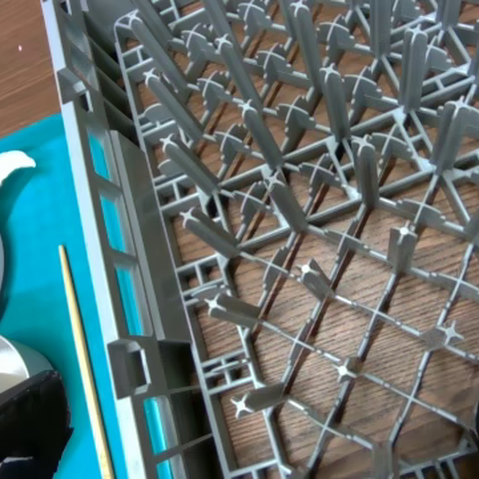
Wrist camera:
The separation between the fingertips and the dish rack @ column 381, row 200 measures 0.224 meters.
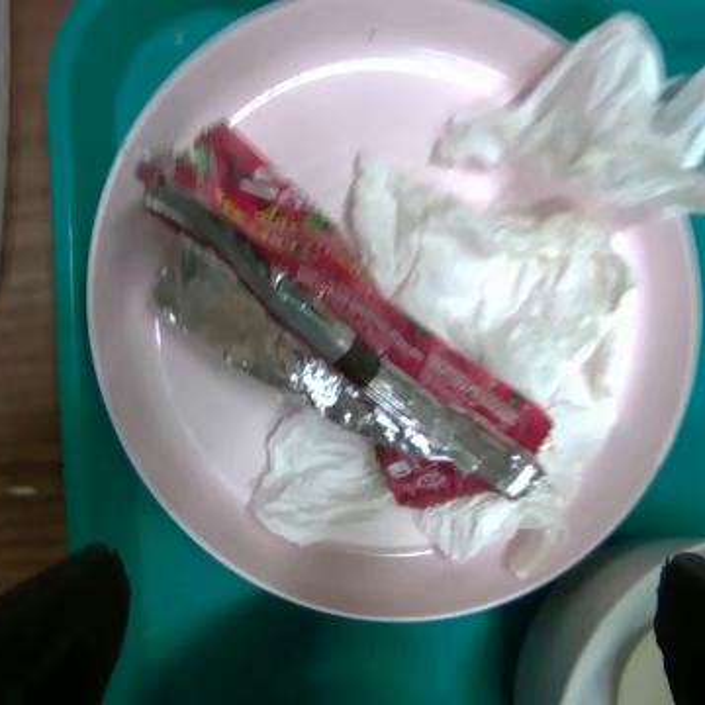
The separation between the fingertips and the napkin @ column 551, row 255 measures 0.146 meters.
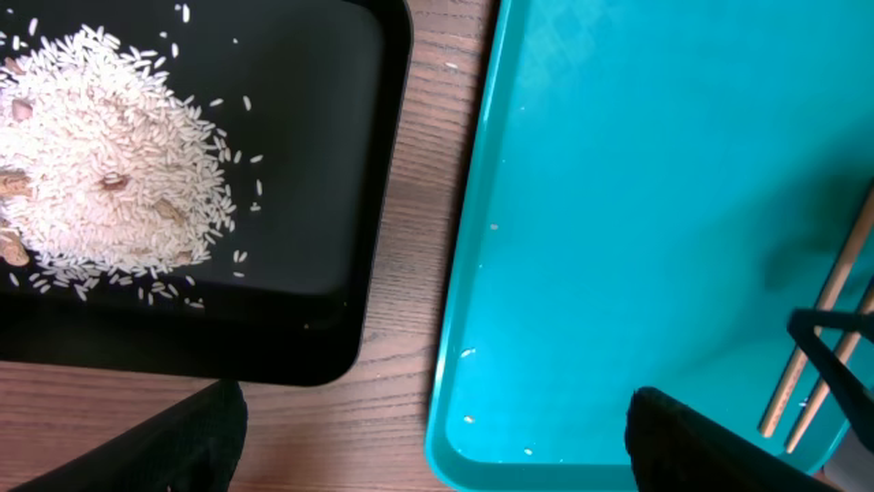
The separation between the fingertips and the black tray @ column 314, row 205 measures 0.152 meters.
